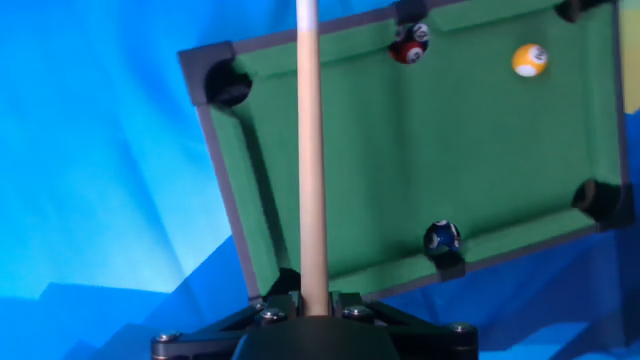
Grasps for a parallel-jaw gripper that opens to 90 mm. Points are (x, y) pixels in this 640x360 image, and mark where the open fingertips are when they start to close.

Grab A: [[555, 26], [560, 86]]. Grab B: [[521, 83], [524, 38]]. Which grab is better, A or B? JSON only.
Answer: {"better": "B", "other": "misses"}

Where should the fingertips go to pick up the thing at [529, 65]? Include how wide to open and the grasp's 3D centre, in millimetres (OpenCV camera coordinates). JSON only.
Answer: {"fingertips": [[522, 88], [523, 32]], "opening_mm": 45, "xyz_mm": [165, -95, 375]}

